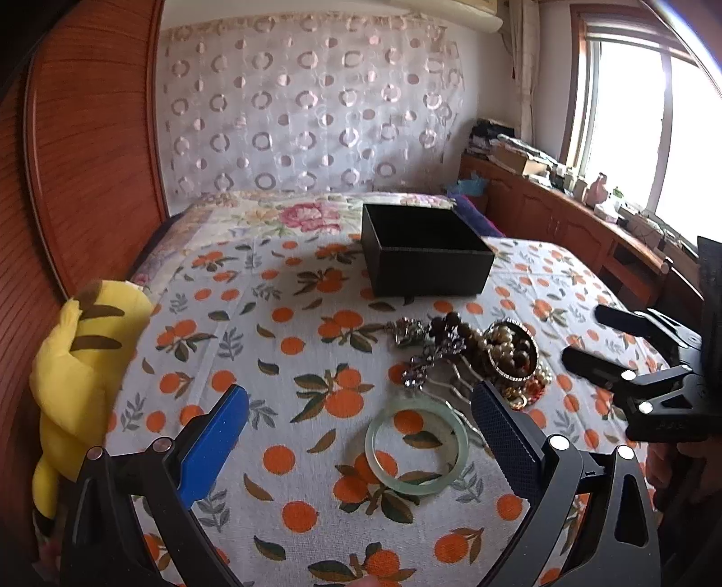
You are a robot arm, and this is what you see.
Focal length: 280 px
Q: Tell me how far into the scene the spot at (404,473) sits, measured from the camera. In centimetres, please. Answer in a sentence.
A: Measured from the camera, the spot at (404,473) is 15.2 centimetres away.
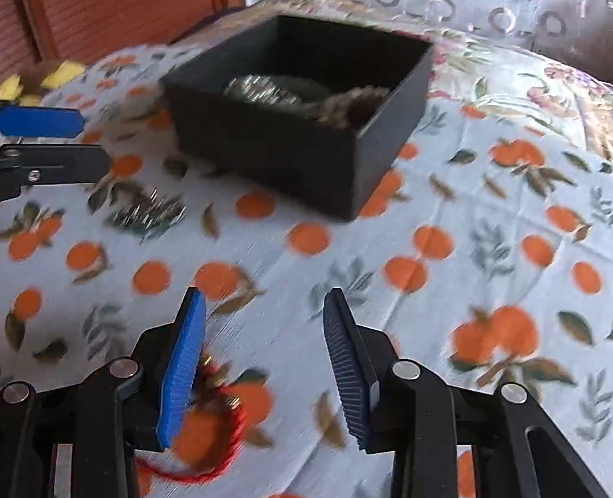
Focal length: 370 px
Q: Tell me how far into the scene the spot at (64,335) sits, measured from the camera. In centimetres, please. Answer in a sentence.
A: Measured from the camera, the spot at (64,335) is 14.7 centimetres away.
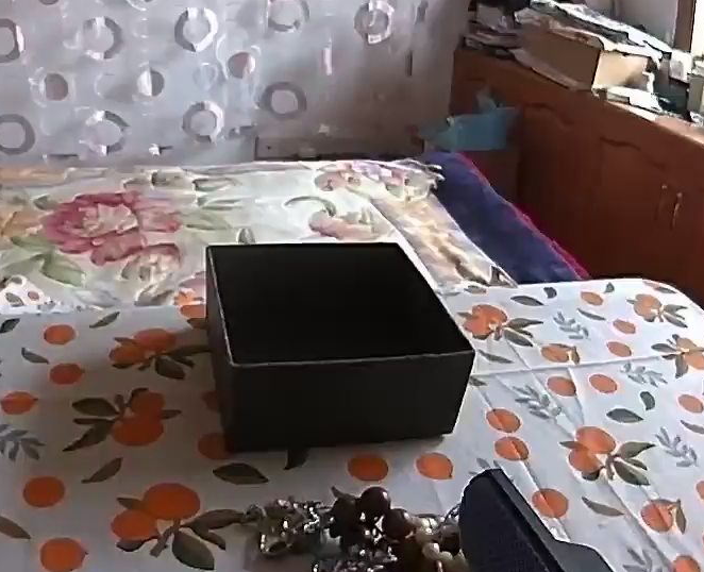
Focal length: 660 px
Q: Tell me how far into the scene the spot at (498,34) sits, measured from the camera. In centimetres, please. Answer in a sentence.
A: Measured from the camera, the spot at (498,34) is 218.8 centimetres away.
